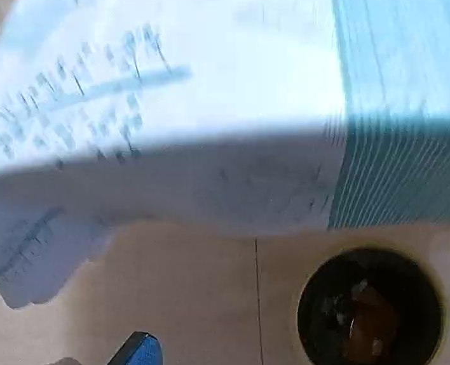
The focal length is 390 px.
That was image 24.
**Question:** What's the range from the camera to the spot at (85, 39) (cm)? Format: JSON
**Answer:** {"answer_cm": 22.1}

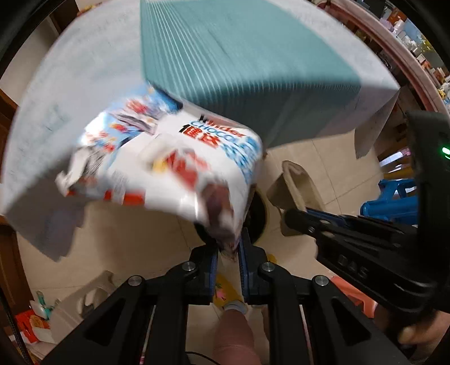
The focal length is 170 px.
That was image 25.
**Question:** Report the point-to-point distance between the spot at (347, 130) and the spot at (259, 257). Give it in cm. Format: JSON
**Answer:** {"answer_cm": 35.1}

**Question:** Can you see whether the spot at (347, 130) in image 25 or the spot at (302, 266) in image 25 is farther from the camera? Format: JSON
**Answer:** {"answer": "spot at (302, 266) in image 25"}

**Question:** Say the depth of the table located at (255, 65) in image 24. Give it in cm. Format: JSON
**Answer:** {"answer_cm": 18.7}

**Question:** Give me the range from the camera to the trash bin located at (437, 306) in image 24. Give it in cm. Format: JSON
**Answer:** {"answer_cm": 49.5}

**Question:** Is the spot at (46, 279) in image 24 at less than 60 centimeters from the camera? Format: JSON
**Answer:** {"answer": true}

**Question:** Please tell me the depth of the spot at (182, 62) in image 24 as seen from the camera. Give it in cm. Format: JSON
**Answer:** {"answer_cm": 19.6}

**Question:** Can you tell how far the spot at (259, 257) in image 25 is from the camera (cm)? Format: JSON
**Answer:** {"answer_cm": 8.2}

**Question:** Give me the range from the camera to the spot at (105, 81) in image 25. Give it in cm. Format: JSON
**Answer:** {"answer_cm": 11.1}

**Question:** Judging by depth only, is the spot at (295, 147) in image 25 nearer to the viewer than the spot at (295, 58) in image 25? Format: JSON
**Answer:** {"answer": false}

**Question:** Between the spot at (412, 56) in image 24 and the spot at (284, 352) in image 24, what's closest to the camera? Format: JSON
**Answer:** {"answer": "spot at (412, 56) in image 24"}

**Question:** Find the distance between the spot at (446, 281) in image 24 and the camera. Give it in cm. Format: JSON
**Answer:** {"answer_cm": 69.9}

